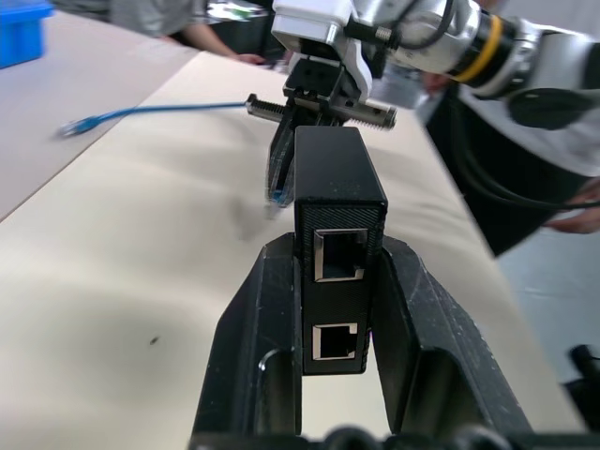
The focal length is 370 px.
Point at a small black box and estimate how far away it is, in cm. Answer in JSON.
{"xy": [340, 197], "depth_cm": 7.5}
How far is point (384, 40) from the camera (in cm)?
23.5
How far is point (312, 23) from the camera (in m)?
0.230
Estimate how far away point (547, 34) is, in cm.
30.0
